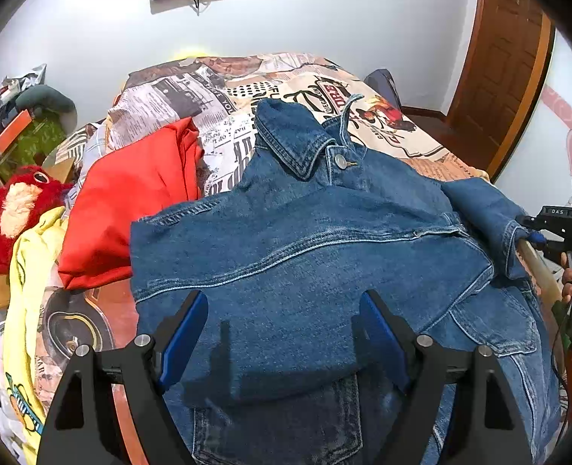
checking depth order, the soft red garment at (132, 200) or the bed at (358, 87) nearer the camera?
soft red garment

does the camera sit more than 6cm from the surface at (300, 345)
yes

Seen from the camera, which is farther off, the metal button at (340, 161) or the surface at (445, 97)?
surface at (445, 97)

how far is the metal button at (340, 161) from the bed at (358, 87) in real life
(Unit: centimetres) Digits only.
47.3

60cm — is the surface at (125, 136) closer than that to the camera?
yes

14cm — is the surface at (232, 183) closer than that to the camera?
no

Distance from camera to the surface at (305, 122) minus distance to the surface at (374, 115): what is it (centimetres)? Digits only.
-24.8

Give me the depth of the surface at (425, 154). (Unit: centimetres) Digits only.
38.5

